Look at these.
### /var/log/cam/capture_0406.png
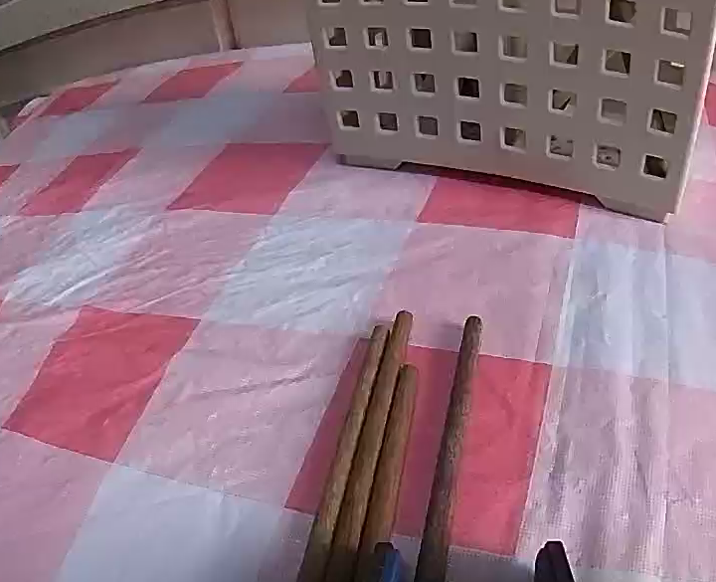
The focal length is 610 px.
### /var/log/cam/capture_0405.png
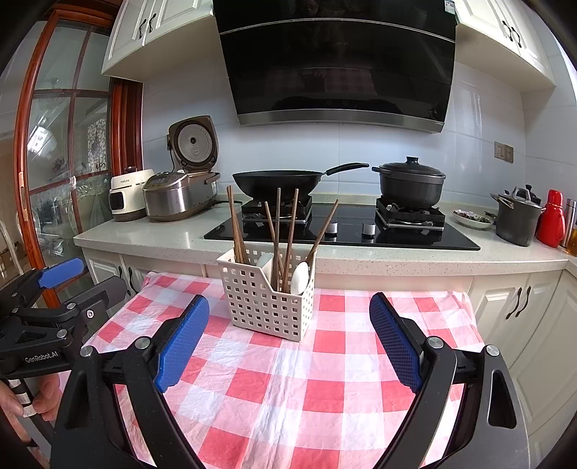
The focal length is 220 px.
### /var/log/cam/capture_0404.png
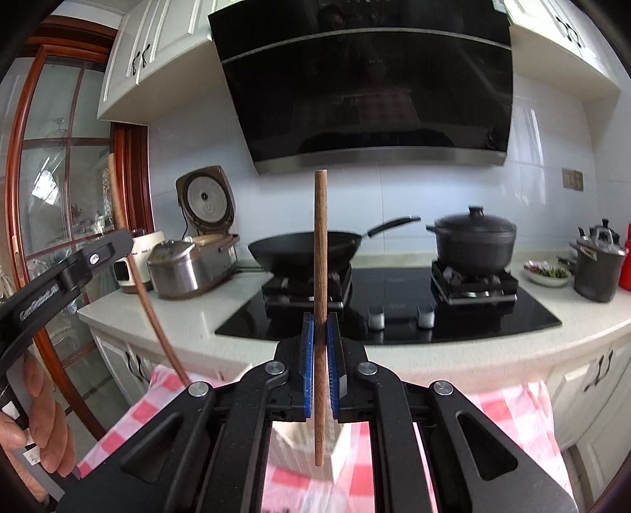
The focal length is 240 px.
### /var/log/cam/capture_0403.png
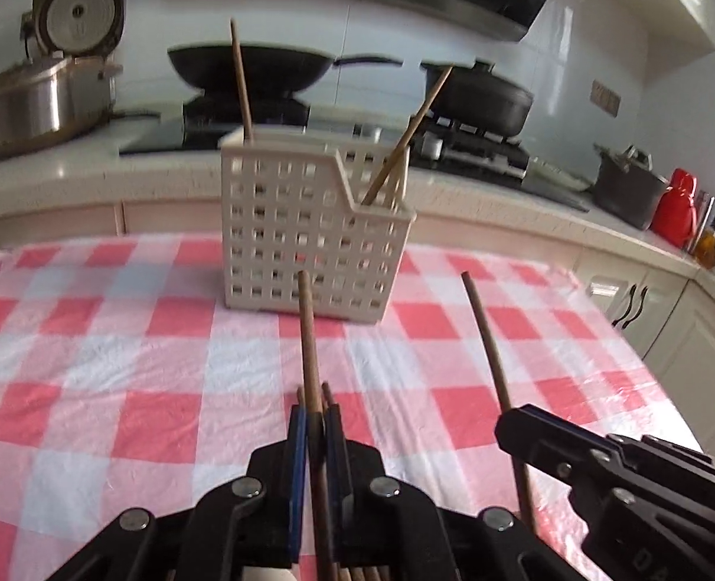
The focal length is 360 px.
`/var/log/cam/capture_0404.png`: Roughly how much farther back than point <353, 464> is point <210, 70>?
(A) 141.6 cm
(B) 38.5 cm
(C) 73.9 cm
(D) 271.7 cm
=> B
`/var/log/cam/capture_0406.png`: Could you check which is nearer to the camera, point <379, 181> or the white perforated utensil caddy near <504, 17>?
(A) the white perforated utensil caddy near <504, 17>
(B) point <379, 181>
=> A
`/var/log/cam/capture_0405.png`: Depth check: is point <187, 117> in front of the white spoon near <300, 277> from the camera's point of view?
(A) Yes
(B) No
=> B
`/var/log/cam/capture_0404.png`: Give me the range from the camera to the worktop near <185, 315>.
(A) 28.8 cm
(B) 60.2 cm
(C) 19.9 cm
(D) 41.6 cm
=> B
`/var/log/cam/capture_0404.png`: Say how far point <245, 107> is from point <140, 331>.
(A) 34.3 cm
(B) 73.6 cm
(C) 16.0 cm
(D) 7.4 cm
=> B
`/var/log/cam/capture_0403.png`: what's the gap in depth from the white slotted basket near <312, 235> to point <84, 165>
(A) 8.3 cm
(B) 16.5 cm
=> A
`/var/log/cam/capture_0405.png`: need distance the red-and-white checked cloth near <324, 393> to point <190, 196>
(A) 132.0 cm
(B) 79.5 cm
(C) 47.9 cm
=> B
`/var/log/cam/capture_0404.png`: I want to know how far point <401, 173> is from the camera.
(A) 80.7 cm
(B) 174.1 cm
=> A
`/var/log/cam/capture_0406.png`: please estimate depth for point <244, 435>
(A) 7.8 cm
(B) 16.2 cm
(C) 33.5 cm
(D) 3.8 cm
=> B
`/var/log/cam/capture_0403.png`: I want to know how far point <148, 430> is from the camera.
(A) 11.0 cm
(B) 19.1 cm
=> B
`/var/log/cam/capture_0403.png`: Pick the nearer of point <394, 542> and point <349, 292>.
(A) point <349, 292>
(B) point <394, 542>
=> B
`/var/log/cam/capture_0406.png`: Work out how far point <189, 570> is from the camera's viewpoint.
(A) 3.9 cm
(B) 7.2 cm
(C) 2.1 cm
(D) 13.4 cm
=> D
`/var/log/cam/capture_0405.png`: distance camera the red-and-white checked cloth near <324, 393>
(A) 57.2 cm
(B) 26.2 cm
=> B
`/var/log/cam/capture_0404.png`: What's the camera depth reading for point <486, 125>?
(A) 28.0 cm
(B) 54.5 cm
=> B
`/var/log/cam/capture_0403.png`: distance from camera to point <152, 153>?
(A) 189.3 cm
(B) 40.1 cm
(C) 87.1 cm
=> B
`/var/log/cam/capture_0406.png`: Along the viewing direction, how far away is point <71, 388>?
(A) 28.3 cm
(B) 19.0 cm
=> B
